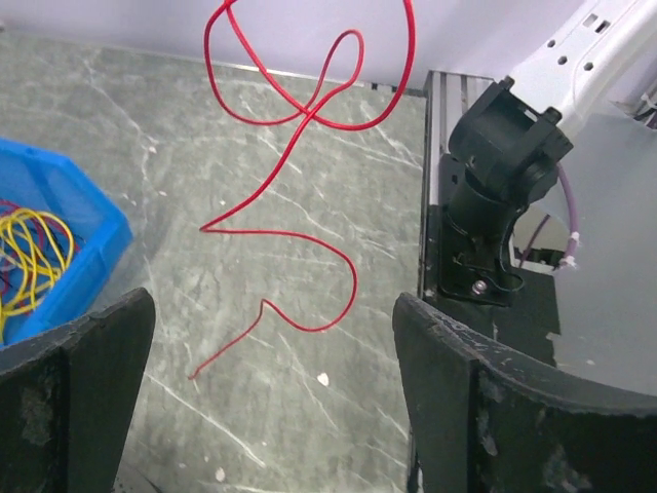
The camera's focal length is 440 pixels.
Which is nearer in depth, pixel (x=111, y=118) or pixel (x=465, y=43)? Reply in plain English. Between pixel (x=111, y=118) and pixel (x=465, y=43), the one more in the foreground is pixel (x=111, y=118).
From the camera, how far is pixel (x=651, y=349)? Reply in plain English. As far as I can tell, pixel (x=651, y=349) is 41.7 centimeters from the camera.
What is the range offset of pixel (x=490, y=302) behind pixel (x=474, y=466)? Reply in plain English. The depth of pixel (x=490, y=302) exceeds that of pixel (x=474, y=466) by 33.5 centimeters.
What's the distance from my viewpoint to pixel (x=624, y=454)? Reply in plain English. The camera is separated from pixel (x=624, y=454) by 5.3 centimeters.
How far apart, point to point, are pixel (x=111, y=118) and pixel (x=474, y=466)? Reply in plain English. The Euclidean distance from pixel (x=111, y=118) to pixel (x=474, y=466) measures 58.1 centimeters.
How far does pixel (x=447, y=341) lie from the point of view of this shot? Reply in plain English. In this image, the depth of pixel (x=447, y=341) is roughly 10.3 centimeters.
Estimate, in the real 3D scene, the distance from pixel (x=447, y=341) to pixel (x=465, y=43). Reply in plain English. The estimated distance from pixel (x=465, y=43) to pixel (x=447, y=341) is 63.1 centimeters.
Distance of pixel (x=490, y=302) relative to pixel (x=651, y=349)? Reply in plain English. The 3D distance between pixel (x=651, y=349) and pixel (x=490, y=302) comes to 14.5 centimeters.
